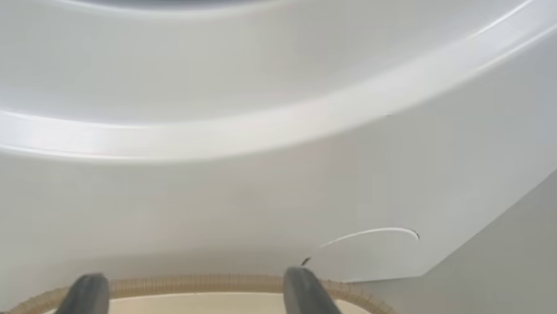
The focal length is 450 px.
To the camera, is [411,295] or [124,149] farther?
[411,295]

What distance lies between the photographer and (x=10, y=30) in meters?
0.184

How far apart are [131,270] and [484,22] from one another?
275 mm

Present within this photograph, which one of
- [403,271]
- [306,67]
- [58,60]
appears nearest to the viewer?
[58,60]

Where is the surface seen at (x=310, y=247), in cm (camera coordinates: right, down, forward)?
(2.7, 7.6, 37.5)

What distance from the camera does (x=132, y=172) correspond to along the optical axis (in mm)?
245

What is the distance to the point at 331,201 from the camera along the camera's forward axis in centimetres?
32.6

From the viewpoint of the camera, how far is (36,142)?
0.216 m

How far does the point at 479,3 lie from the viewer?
244mm

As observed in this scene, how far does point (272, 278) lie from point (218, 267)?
0.234ft

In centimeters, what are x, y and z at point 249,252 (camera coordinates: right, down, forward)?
(-2.2, 7.7, 35.5)

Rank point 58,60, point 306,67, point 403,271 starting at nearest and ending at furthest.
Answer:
point 58,60 → point 306,67 → point 403,271

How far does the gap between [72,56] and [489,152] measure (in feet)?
0.874

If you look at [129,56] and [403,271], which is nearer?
[129,56]

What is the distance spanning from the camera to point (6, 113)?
8.19 inches

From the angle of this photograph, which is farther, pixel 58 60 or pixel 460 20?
pixel 460 20

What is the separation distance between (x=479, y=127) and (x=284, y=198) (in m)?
0.125

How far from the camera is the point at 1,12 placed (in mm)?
178

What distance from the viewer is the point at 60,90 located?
21.2 centimetres

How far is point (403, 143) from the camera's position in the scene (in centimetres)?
29.2

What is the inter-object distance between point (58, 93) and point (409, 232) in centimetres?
30.3

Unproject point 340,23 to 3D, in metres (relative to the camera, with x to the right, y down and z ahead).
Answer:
(0.029, -0.062, 0.234)
